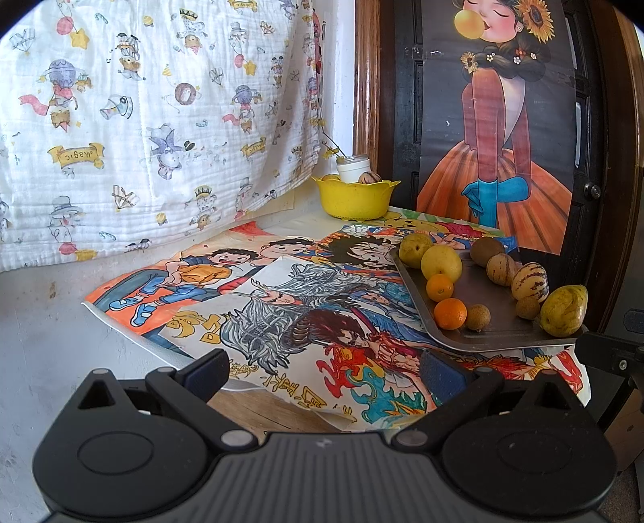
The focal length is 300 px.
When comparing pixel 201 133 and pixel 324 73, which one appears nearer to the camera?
pixel 201 133

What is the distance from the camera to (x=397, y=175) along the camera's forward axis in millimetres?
1009

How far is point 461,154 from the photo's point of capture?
889 mm

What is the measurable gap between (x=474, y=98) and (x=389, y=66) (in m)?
0.32

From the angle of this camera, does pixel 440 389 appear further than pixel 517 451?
Yes

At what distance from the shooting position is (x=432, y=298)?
12.74 inches

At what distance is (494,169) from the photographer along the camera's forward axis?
0.86 metres

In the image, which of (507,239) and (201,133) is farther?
(507,239)

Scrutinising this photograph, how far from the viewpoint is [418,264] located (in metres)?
0.41

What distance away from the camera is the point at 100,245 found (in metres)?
0.28

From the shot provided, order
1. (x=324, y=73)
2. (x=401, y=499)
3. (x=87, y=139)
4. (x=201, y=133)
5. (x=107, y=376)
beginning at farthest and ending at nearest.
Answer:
(x=324, y=73) > (x=201, y=133) > (x=87, y=139) > (x=107, y=376) > (x=401, y=499)

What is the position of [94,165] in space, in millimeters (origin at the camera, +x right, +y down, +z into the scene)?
(-255, -126, 239)

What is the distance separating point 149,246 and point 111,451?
1.200 feet

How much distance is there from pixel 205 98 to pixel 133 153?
138 mm

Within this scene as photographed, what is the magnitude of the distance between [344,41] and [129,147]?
0.77 meters

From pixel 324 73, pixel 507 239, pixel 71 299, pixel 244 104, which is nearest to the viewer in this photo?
pixel 71 299

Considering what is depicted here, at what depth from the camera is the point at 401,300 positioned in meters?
0.33

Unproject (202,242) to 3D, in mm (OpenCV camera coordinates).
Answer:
(-205, -61, 470)

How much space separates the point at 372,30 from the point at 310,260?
2.481 feet

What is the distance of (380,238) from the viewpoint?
584 millimetres

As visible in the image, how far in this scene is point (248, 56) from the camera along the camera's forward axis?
38.9 cm

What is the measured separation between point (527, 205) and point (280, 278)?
3.118 ft

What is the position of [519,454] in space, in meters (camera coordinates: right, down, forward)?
(0.041, 0.037, 0.045)
